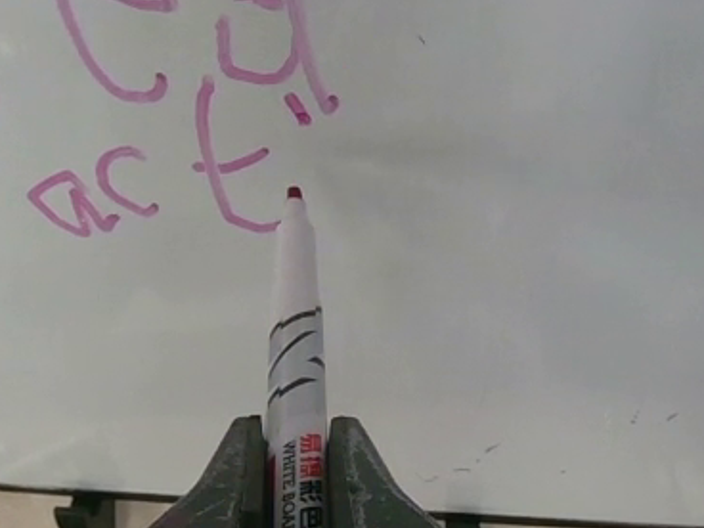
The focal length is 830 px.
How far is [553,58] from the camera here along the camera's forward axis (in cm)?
16.1

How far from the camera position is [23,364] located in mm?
262

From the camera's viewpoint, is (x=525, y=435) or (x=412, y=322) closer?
(x=412, y=322)

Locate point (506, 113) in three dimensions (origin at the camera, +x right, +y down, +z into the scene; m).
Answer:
(0.031, -0.030, 0.172)

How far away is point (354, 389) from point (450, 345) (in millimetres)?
37

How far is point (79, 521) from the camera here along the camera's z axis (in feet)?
1.038

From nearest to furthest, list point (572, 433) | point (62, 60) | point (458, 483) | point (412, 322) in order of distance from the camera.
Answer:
point (62, 60), point (412, 322), point (572, 433), point (458, 483)

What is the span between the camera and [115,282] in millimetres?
226

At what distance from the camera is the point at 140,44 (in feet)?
0.555

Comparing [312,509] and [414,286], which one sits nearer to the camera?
[312,509]

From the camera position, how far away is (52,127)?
0.188 m

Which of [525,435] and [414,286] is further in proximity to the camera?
[525,435]

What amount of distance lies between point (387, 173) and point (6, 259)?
0.362 ft

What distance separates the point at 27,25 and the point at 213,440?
16.1cm

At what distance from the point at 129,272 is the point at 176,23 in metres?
0.081

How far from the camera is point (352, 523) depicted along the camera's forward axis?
0.091 m

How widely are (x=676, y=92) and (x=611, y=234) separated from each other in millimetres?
39

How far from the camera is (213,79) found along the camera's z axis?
6.84 inches

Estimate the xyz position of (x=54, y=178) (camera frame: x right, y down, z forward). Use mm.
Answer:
(-72, -20, 199)

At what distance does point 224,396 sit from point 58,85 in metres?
0.119

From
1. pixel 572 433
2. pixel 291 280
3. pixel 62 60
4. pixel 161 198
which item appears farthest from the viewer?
pixel 572 433

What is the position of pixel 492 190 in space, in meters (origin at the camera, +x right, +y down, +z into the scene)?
(0.031, -0.016, 0.188)

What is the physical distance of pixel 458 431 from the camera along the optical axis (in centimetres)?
26.3
